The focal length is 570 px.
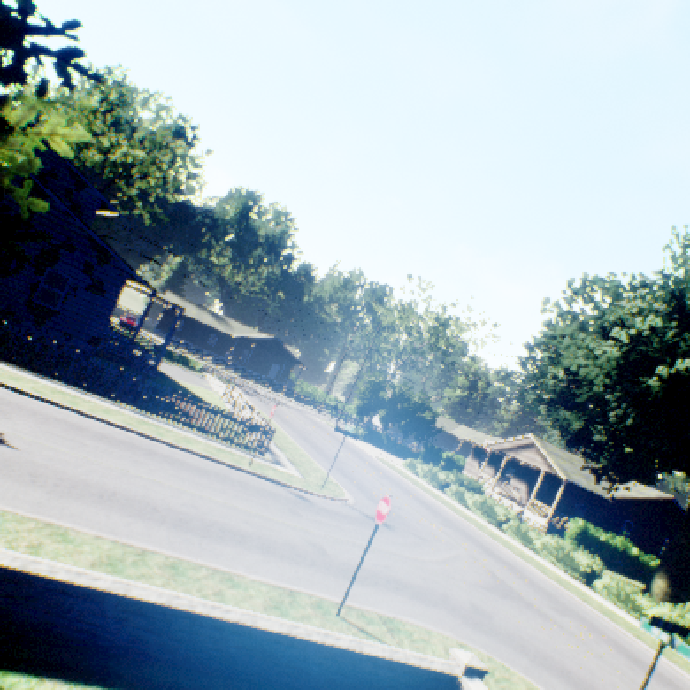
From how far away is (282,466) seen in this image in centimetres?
2210

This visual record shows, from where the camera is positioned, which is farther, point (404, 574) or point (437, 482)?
point (437, 482)

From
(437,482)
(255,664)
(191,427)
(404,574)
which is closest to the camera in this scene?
(255,664)

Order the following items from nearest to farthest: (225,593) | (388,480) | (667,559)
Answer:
(225,593), (667,559), (388,480)

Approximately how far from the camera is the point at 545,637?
14.0m

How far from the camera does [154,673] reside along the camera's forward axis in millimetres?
6099

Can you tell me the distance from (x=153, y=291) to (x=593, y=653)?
2284 centimetres

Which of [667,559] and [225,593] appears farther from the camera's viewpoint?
[667,559]

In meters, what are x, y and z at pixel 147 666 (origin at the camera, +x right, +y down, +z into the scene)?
(-2.20, 3.62, 6.13)

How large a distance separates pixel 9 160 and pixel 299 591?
7945 mm

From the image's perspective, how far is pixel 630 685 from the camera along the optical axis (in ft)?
42.3

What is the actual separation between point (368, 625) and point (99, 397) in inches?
560

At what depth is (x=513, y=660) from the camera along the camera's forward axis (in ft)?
37.0

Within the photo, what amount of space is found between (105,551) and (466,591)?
34.3 feet

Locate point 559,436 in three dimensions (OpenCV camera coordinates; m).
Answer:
(11.86, 5.13, 30.09)

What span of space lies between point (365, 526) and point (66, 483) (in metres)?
9.88

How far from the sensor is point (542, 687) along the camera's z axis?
411 inches

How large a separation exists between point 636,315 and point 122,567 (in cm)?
2467

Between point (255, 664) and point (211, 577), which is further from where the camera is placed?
point (211, 577)

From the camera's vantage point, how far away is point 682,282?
25.8 metres

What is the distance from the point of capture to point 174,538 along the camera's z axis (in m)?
10.5

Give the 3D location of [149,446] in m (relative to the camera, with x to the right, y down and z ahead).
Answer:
(-5.69, 3.09, 16.72)

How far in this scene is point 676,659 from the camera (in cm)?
1755
